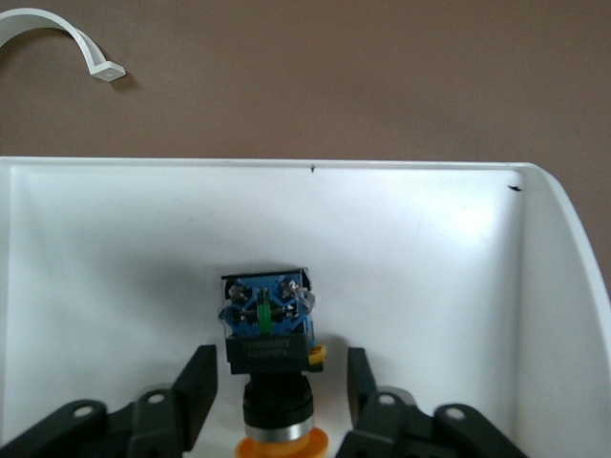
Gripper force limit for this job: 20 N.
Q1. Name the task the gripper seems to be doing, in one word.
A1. Picking

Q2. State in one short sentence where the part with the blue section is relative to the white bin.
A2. The part with the blue section is inside the white bin.

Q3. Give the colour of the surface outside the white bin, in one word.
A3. Brown

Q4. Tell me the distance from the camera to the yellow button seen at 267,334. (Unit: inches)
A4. 5.8

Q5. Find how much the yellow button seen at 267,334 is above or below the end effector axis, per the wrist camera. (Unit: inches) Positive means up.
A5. 0.8

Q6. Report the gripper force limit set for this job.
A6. 20 N

